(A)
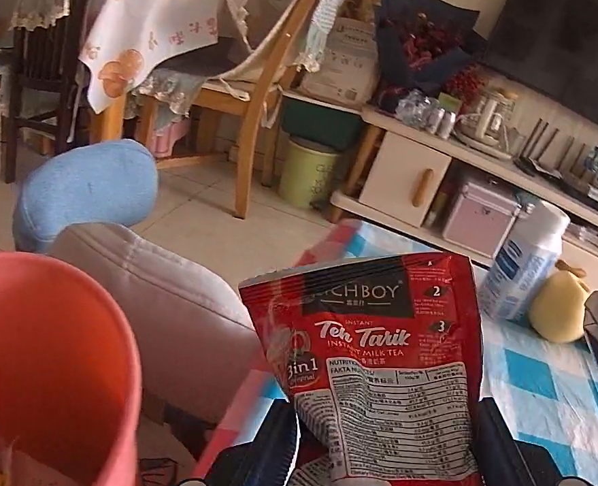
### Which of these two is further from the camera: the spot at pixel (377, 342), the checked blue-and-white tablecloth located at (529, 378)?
the checked blue-and-white tablecloth located at (529, 378)

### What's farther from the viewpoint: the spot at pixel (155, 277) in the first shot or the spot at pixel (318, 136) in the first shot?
the spot at pixel (318, 136) in the first shot

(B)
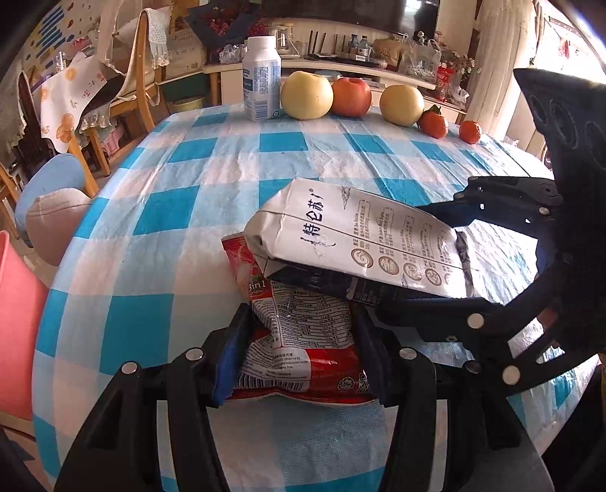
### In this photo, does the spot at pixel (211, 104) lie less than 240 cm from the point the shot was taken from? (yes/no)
yes

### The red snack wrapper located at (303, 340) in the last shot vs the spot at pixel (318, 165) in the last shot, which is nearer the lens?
the red snack wrapper located at (303, 340) in the last shot

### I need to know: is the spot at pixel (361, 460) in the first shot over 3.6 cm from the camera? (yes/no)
yes

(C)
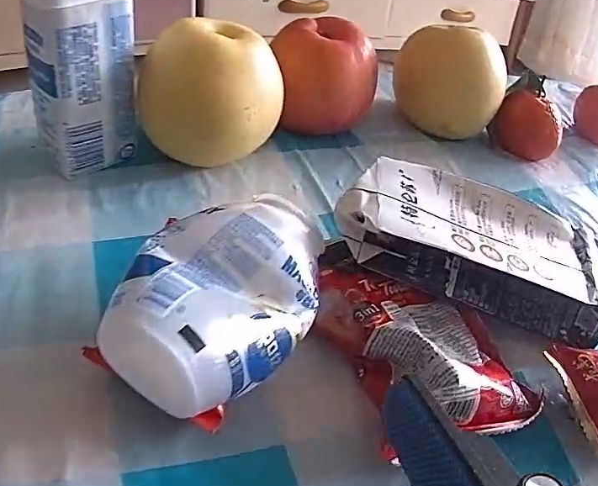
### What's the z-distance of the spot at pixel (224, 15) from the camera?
123.6 cm

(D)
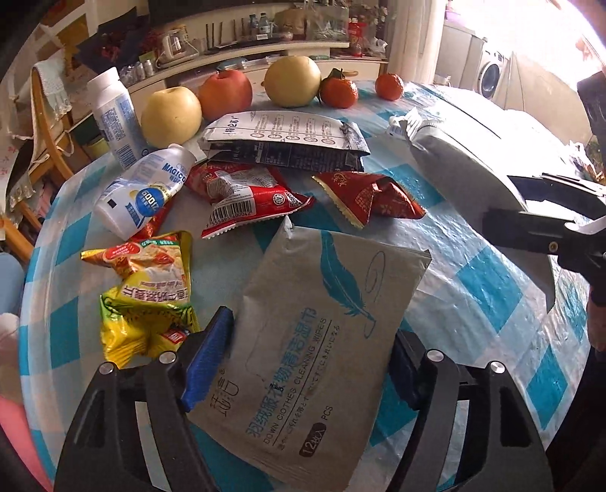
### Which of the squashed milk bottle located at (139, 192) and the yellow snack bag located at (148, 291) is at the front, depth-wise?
the yellow snack bag

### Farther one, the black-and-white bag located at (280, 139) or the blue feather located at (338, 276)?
the black-and-white bag

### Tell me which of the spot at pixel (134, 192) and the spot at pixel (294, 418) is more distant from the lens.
the spot at pixel (134, 192)

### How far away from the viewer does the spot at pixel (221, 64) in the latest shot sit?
92.1 cm

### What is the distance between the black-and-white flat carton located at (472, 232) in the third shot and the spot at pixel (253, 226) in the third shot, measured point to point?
9.9 cm

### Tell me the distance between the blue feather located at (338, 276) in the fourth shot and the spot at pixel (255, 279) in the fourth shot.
4.3 cm

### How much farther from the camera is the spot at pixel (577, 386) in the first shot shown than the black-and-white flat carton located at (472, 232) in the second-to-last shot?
12.1 cm

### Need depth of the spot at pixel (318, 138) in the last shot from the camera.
17.6 cm

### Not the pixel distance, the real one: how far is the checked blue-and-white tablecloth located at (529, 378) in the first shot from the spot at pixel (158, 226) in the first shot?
121.3 cm

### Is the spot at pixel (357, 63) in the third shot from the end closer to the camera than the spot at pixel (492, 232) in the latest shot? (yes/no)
no

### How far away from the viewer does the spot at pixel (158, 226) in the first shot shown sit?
132.3 cm

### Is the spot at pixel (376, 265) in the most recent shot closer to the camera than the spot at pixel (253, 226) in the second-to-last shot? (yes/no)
yes

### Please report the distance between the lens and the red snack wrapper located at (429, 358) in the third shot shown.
17.0 cm

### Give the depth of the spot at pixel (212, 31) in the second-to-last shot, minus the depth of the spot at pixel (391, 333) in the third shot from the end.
15.4 cm

